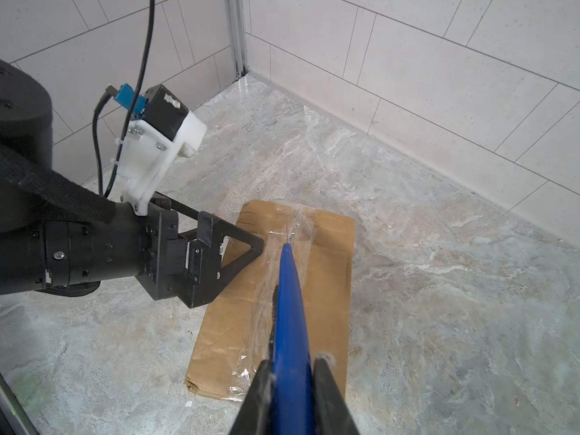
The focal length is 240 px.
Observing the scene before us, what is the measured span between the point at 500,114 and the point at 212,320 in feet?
1.778

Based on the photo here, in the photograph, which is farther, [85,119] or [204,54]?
[204,54]

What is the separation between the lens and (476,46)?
1.327ft

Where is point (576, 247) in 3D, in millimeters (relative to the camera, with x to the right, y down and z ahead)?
(532, 52, 458)

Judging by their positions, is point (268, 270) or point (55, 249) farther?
point (268, 270)

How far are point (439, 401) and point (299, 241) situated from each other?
29.5 centimetres

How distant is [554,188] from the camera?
444 mm

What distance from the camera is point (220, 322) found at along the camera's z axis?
211 mm

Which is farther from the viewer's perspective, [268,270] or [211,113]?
[211,113]

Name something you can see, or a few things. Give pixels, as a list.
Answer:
- knife (290, 320)

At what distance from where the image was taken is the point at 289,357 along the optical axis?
3.26 inches

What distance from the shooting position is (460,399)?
0.321 meters

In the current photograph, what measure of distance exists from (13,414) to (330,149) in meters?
0.632

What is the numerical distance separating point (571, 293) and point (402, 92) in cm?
44.2

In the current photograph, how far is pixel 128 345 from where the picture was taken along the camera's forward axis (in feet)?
1.098

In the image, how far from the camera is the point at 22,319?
0.346 metres

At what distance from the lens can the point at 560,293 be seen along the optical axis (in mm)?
409

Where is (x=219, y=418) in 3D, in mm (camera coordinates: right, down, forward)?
(-91, 241, 297)
